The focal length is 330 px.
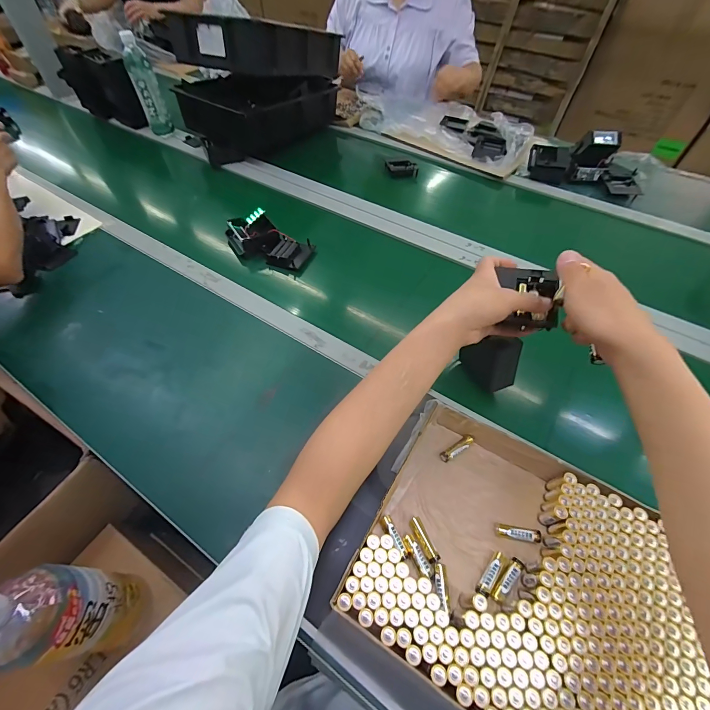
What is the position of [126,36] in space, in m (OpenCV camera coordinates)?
(-0.590, -0.821, 0.860)

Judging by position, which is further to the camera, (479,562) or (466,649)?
(479,562)

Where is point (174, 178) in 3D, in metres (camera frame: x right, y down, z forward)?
(-0.618, -0.603, 1.139)

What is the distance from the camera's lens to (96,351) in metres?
0.57

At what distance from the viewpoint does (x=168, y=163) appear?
110.9 centimetres

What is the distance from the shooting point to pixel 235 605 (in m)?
0.24

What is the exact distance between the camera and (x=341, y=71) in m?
1.14

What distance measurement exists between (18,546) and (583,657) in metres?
0.67

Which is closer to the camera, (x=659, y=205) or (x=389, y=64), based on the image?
(x=659, y=205)

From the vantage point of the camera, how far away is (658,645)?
0.30m

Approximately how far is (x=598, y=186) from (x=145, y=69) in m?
1.25

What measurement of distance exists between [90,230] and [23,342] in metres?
0.29

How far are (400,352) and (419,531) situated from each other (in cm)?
20.7

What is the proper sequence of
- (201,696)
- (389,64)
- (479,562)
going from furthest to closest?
(389,64) → (479,562) → (201,696)

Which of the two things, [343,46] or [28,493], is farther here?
[343,46]

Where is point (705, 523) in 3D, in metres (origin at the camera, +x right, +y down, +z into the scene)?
(0.264, 0.127, 0.251)

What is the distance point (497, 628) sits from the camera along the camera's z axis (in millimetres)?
307

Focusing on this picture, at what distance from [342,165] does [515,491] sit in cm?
119.1

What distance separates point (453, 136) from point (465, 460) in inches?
39.71

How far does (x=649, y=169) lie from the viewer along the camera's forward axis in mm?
921

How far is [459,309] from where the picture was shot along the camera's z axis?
36.8 centimetres

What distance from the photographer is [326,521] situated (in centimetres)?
35.0

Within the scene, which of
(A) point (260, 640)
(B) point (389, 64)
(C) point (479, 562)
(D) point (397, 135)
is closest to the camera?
(A) point (260, 640)
